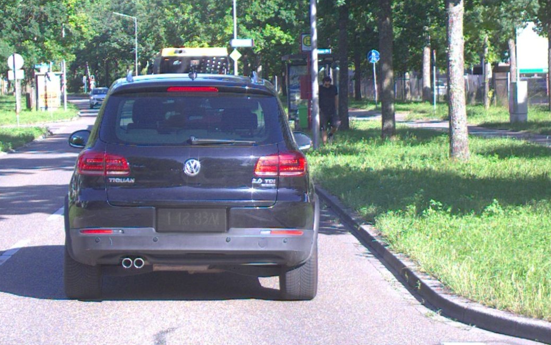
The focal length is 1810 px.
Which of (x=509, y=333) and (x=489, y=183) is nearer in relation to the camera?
(x=509, y=333)

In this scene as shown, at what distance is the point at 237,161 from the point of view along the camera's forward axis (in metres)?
12.2

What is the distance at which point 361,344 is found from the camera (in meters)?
11.2

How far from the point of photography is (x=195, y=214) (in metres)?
12.0

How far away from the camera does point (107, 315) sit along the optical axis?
40.8 ft

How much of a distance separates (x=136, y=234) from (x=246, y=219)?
79 centimetres

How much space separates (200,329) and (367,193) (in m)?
12.4

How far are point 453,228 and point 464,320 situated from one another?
470 centimetres

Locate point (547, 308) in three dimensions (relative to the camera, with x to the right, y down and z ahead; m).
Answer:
(1.75, 0.87, 11.70)

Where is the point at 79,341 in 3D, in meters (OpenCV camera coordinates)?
(-1.21, 1.03, 11.13)

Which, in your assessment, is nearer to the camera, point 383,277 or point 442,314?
point 442,314

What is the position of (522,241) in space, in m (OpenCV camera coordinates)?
(2.07, 0.57, 15.25)

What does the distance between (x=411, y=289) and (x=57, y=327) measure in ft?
11.8

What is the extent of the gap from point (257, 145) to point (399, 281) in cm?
314

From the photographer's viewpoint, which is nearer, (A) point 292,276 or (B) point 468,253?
(A) point 292,276

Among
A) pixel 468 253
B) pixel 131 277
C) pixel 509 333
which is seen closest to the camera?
pixel 509 333

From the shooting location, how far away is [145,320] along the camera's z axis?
1216 cm

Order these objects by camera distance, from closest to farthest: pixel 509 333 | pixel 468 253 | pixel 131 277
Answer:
pixel 509 333
pixel 131 277
pixel 468 253

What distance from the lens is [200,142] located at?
1204cm

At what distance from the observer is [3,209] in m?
24.4

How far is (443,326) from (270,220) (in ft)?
4.44

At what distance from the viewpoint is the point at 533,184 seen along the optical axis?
993 inches

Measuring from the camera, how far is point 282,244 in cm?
1214
